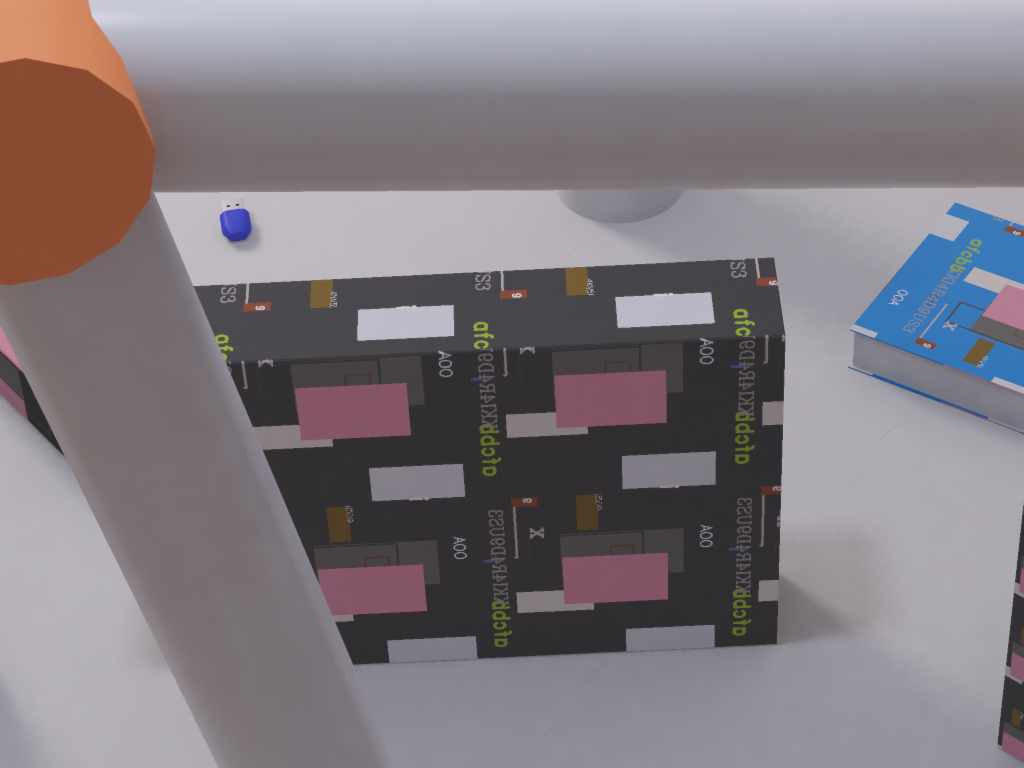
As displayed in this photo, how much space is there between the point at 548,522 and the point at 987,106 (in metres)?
0.47

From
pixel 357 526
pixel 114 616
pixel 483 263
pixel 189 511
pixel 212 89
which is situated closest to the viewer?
pixel 212 89

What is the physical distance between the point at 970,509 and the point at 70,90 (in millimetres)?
739

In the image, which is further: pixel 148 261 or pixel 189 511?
pixel 189 511

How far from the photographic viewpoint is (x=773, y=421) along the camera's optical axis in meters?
1.25

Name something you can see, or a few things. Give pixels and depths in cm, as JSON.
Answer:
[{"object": "plug", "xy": [235, 220], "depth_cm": 158.8}]

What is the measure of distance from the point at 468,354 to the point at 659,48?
0.40 metres

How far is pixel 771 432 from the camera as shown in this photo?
125.5 cm

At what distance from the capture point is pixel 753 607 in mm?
1329

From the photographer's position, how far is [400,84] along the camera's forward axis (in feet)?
2.67

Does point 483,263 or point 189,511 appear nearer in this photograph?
point 189,511

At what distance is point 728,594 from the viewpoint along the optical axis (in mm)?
1323

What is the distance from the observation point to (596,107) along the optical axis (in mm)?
828

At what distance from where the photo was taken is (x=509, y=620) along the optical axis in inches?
52.40

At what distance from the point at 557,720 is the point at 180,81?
1.917ft

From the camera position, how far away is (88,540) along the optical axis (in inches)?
55.87

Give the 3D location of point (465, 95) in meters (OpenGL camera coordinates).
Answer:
(-0.013, 0.083, -0.818)

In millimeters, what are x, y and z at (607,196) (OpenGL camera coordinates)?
(53, 103, -1574)
